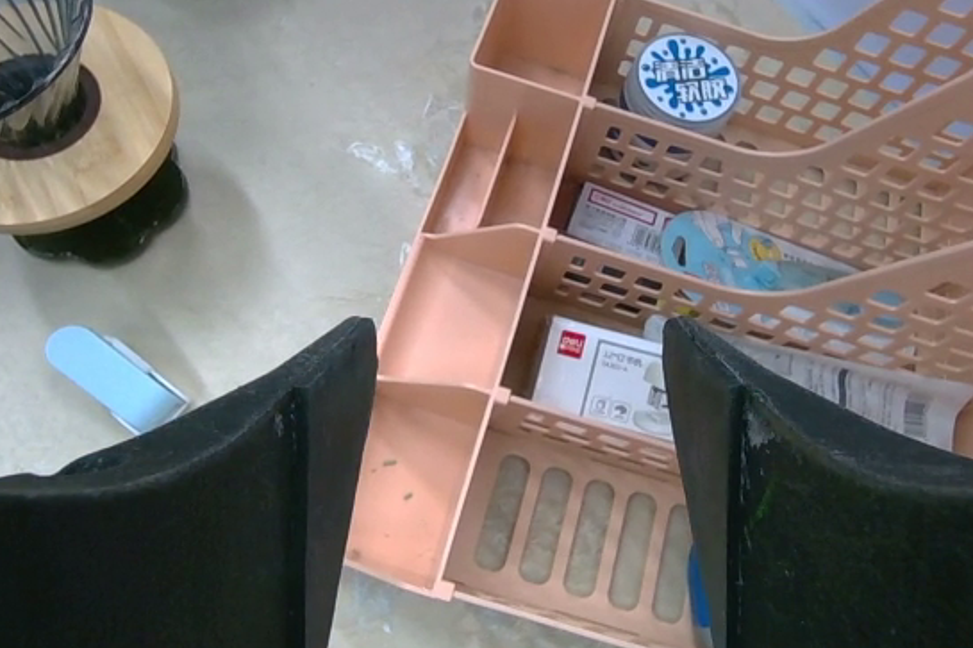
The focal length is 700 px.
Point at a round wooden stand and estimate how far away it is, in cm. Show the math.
Pixel: (31, 200)
Edges: (1, 231), (172, 80)
Size in pixels = sqrt((172 - 1)^2 + (231 - 80)^2) = 228 px
True size ≈ 9.8 cm
Depth = focal length * true size / size in pixels = 700 * 9.8 / 228 = 30.1 cm
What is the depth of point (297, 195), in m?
0.419
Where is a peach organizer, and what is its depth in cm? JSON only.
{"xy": [907, 140], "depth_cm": 33.0}
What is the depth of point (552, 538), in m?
0.364
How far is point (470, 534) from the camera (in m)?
0.358
